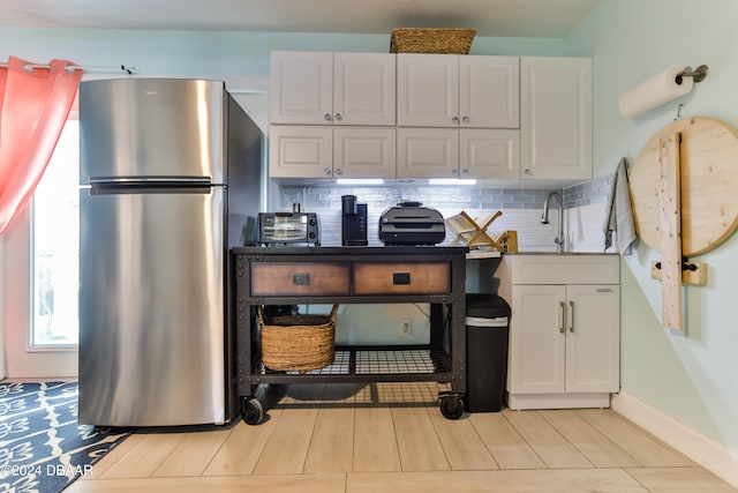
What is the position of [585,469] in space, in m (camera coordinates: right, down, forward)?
(0.88, 0.90, 1.45)

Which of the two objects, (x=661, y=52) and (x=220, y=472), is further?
(x=661, y=52)

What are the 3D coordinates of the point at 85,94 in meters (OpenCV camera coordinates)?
(-1.37, -0.74, 1.73)

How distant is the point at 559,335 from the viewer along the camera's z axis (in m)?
1.98

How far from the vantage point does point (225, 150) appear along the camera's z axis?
1.76 m

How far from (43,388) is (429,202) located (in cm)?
285

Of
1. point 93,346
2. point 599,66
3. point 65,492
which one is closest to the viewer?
point 65,492

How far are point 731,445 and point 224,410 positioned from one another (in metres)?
2.16

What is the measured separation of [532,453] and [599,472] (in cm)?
25

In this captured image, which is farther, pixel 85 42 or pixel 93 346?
pixel 85 42

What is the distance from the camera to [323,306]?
2.57m

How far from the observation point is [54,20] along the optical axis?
236 centimetres

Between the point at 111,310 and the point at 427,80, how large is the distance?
214 cm

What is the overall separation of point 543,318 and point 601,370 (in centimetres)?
43

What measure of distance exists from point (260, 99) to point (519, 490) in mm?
2657

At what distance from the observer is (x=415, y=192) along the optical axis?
100 inches

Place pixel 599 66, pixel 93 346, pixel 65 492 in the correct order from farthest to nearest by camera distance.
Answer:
pixel 599 66, pixel 93 346, pixel 65 492

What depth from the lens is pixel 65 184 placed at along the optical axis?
2547mm

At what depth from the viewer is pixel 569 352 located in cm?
198

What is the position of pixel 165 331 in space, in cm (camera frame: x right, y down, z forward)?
(-98, 41, 171)

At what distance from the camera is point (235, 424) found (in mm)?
1841

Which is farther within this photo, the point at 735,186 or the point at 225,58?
the point at 225,58

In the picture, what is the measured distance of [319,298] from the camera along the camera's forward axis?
1.82 meters
